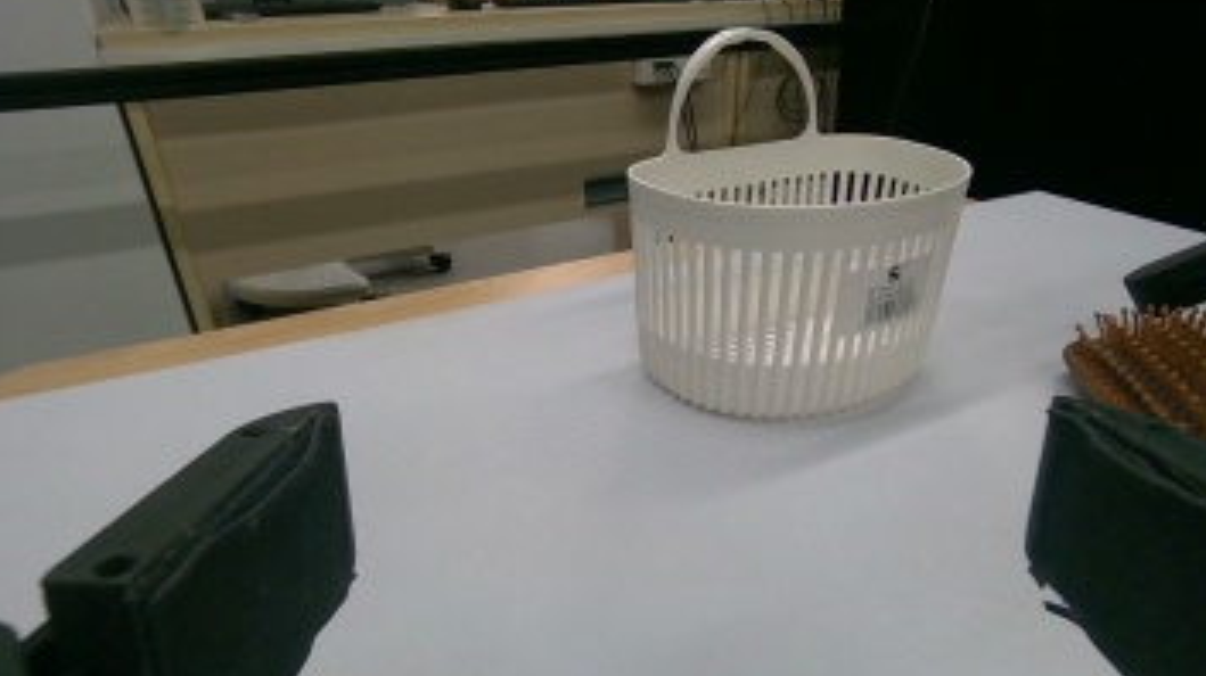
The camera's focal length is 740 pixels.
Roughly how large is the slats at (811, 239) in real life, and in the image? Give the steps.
True size ≈ 14.4 cm
Edge pixels: (631, 193), (945, 274)
Size in pixels = √((945 − 631)² + (274 − 193)²) = 324 px
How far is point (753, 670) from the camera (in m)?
0.219
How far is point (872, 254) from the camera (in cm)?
30.0
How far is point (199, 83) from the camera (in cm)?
94.7
